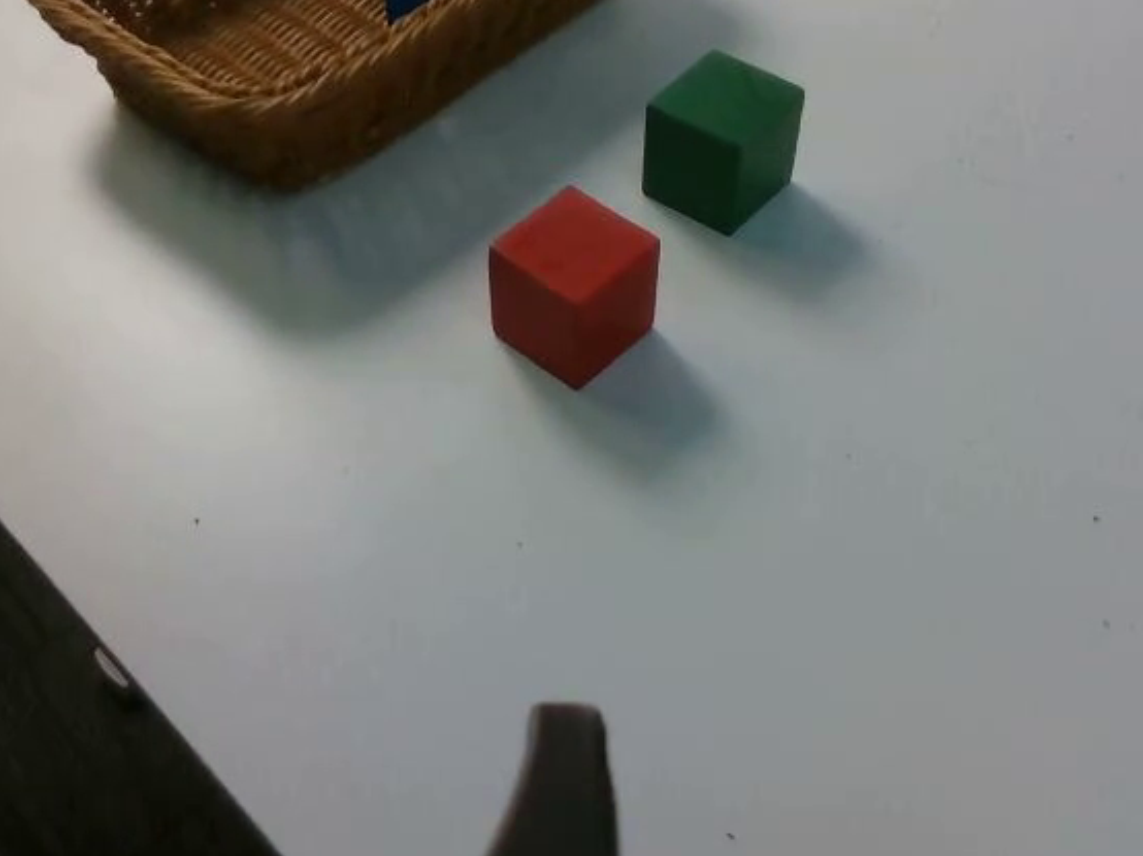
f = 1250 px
**Question:** In the real world, how wide is the red cube at pixel column 574, row 283? Say it as you would aloud.
**Answer:** Eight centimetres

**Question:** What is the distance between the basket at pixel column 298, row 89 and the green cube at pixel column 723, row 139, measured point to point? Say it as you would aloud.
**Answer:** Eighteen centimetres

